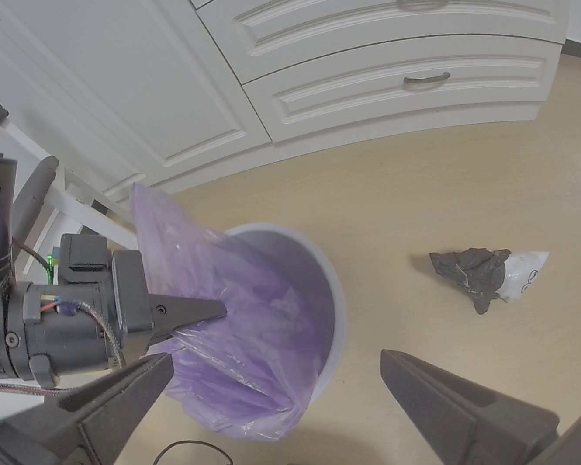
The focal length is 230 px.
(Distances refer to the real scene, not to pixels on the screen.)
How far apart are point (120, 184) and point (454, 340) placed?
1.067 m

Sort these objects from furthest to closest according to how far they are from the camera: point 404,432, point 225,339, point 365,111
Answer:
point 365,111
point 404,432
point 225,339

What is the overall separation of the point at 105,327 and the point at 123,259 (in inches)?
1.49

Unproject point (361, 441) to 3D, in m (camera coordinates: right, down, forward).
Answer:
(0.132, 0.360, 0.297)

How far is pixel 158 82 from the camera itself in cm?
40.7

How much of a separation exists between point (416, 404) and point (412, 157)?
0.590m

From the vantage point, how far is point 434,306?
0.369m

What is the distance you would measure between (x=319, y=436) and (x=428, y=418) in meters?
0.404

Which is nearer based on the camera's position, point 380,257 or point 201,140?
point 380,257

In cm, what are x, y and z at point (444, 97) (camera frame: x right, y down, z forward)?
(37.2, -32.3, 44.4)

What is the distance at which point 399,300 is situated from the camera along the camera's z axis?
39.6cm

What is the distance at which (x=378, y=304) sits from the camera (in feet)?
1.329

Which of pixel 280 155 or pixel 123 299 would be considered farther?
pixel 280 155

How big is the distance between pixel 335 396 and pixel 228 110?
652 millimetres

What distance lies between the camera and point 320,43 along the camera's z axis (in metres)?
0.367

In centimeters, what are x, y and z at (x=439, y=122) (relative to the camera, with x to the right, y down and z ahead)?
(40.2, -29.6, 52.0)

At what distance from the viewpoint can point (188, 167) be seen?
65.9 centimetres

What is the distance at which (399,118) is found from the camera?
0.523 metres

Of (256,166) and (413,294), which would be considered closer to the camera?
(413,294)

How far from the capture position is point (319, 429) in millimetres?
327

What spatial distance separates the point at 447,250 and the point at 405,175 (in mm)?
205

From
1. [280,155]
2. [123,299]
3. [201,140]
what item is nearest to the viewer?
[123,299]

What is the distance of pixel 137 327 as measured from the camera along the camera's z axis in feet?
0.288
